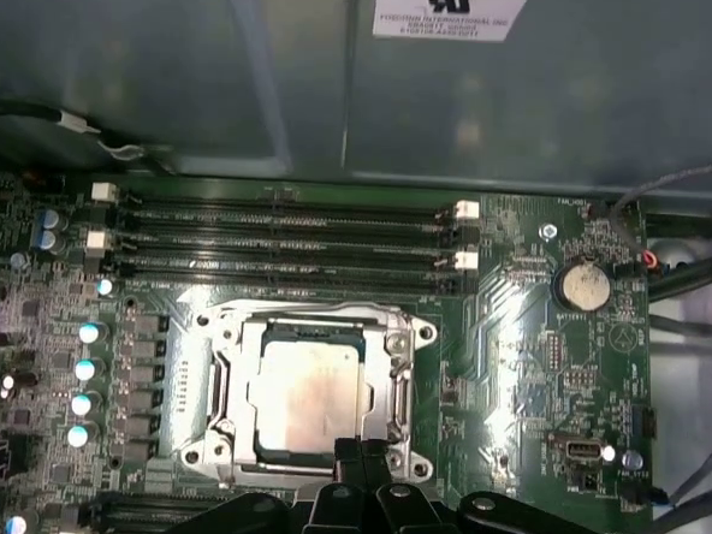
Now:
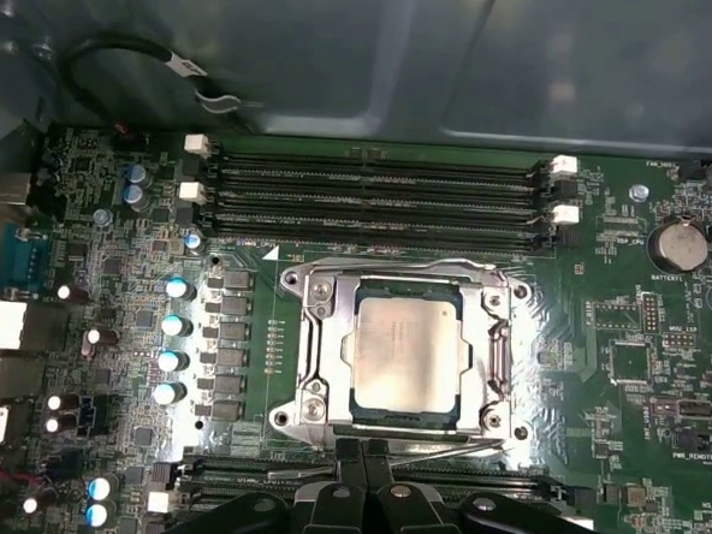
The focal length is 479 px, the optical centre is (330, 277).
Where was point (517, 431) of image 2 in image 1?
[418, 468]
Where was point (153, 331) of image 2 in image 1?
[70, 372]
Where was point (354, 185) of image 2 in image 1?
[264, 228]
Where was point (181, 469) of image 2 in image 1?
[91, 509]
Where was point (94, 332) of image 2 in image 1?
[9, 378]
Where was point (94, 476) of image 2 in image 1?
[14, 513]
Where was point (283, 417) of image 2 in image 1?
[194, 455]
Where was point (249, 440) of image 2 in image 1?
[162, 477]
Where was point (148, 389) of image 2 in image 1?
[66, 428]
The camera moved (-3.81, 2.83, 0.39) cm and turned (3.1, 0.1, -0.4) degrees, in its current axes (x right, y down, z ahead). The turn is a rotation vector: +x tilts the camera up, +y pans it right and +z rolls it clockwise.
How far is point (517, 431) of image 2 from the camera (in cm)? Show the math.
Same point in image 1: (418, 468)
Lens distortion: small
Corrected for the turn = (418, 468) rotated by (-3.1, -0.1, 0.4) degrees = (418, 499)
Parallax in x = 418 - 517 = -99 px
Pixels from centre = 418 - 330 = 88 px
Depth = (focal length · move right - pixels from centre · move ahead) / parallax = (479 · (-3.81) - 88 · 0.39) / (-99) = (-1824.99 - 34.32) / (-99) = -1859.31 / (-99) = 18.8 cm
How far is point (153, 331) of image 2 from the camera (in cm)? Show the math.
Same point in image 1: (70, 372)
Lens distortion: small
Corrected for the turn = (70, 372) rotated by (-3.1, -0.1, 0.4) degrees = (65, 398)
Parallax in x = 65 - 153 = -88 px
Pixels from centre = 65 - 330 = -265 px
Depth = (focal length · move right - pixels from centre · move ahead) / parallax = (479 · (-3.81) - (-265) · 0.39) / (-88) = (-1824.99 - (-103.35)) / (-88) = -1721.64 / (-88) = 19.6 cm
